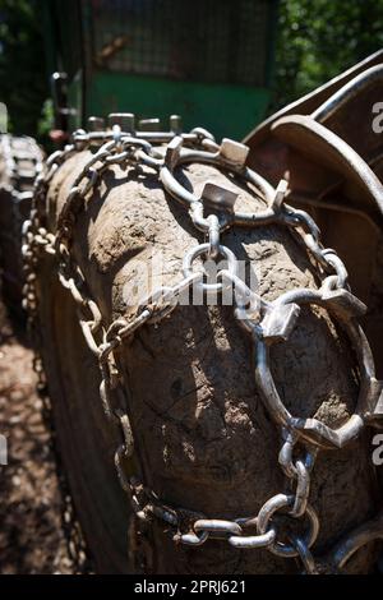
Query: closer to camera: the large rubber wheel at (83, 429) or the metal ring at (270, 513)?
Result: the metal ring
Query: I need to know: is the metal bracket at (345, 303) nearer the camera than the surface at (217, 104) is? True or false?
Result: true
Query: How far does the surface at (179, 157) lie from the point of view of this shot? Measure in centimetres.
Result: 173 centimetres
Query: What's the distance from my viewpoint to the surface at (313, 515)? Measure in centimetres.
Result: 147 centimetres
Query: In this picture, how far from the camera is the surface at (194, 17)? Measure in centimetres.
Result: 353 centimetres
